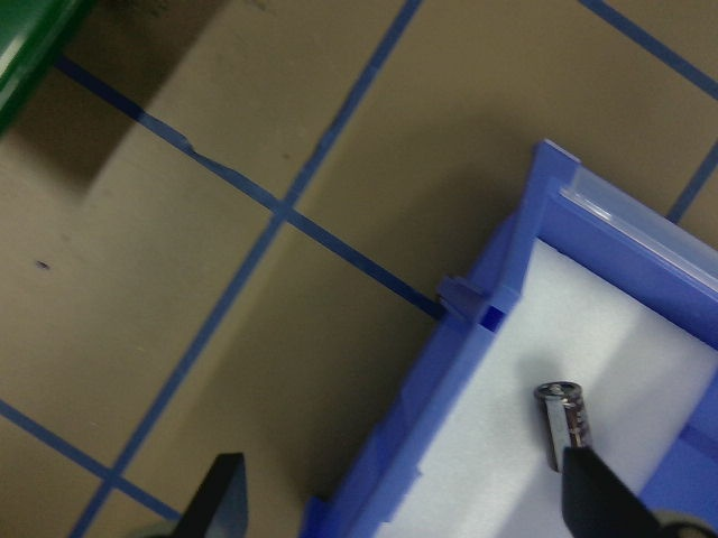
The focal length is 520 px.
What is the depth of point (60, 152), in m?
0.358
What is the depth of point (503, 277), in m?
0.243
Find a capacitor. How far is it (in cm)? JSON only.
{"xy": [559, 398], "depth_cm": 36.2}
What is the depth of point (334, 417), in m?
0.381
